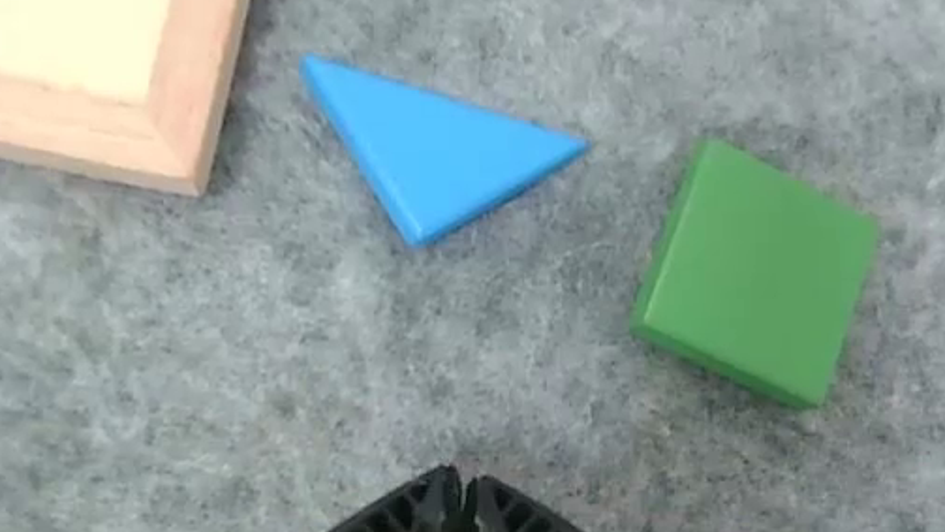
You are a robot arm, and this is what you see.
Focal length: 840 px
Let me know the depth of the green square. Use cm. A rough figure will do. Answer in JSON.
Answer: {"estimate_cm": 14}
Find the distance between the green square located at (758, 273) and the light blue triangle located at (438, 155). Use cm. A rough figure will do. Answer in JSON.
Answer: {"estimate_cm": 6}
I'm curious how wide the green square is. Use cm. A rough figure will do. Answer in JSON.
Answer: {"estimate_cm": 4}
